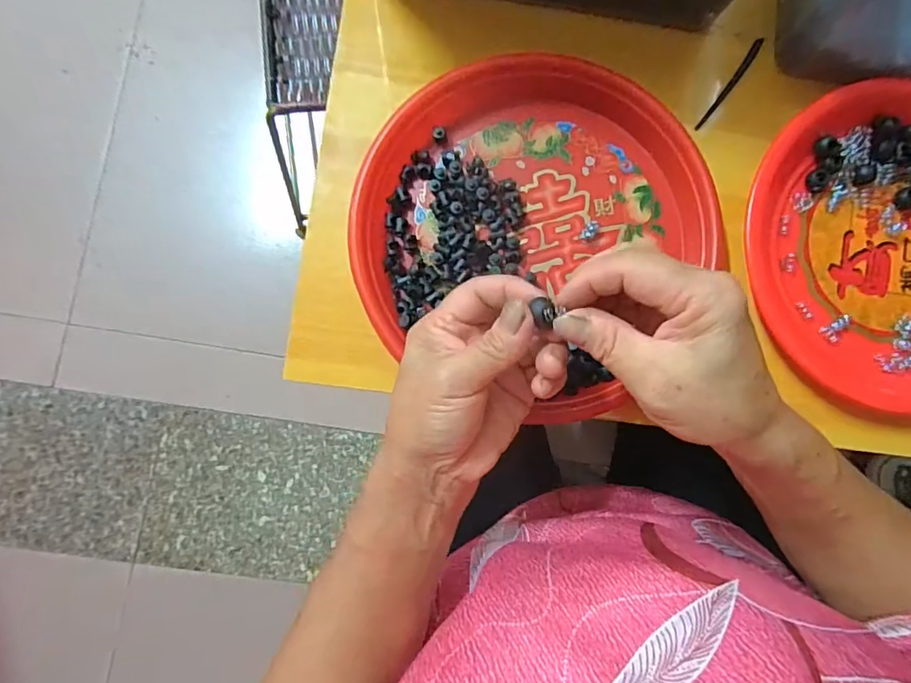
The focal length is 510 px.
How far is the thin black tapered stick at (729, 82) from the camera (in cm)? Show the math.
Opposite edges: (763, 36), (697, 131)
Actual size ≈ 8.5 cm
Size in the image = sqrt((763 - 697)^2 + (131 - 36)^2) = 116 px
Depth = focal length * actual size / size in the image = 510 * 8.5 / 116 = 37.4 cm
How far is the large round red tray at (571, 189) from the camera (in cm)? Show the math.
Opposite edges: (347, 239), (726, 239)
Actual size ≈ 25.5 cm
Size in the image = 726 - 347 = 379 px
Depth = focal length * actual size / size in the image = 510 * 25.5 / 379 = 34.3 cm
